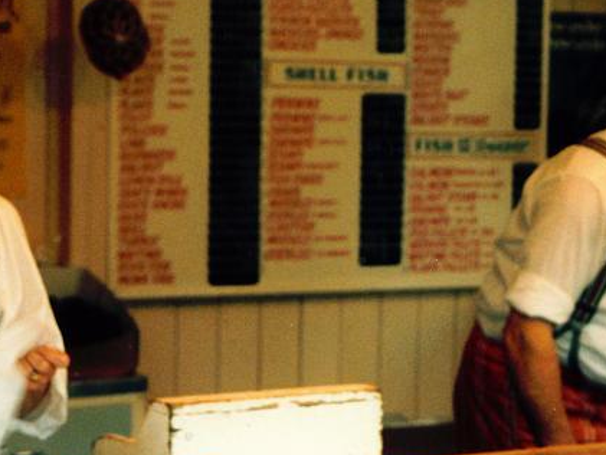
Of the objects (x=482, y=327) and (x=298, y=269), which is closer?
(x=482, y=327)

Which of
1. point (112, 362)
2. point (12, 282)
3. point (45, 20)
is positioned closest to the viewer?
point (12, 282)

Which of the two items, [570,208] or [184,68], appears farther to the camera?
[184,68]

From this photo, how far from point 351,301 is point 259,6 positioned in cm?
119

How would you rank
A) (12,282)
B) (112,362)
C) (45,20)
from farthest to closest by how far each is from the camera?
1. (45,20)
2. (112,362)
3. (12,282)

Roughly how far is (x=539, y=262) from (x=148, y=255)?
2342 millimetres

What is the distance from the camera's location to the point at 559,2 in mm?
6165

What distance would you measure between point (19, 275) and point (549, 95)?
3432 mm

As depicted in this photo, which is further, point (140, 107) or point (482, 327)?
point (140, 107)

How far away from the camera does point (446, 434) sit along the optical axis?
20.1 ft

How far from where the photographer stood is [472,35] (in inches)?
237

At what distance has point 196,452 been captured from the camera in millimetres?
2736

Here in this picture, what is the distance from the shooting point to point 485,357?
377 cm

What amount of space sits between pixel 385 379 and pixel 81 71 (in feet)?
5.64

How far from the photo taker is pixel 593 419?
3.59m

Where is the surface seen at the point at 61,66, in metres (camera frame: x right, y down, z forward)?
(-0.85, -0.57, 5.39)

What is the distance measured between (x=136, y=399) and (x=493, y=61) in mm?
2242

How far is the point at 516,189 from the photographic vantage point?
20.2ft

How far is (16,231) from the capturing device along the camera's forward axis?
3.19 metres

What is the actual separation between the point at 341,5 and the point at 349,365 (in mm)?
1379

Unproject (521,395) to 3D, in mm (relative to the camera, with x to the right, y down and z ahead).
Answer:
(498, 382, 3536)

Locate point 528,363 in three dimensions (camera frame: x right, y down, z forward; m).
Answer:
(0.51, 0.30, 3.48)

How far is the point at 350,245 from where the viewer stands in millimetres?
5884
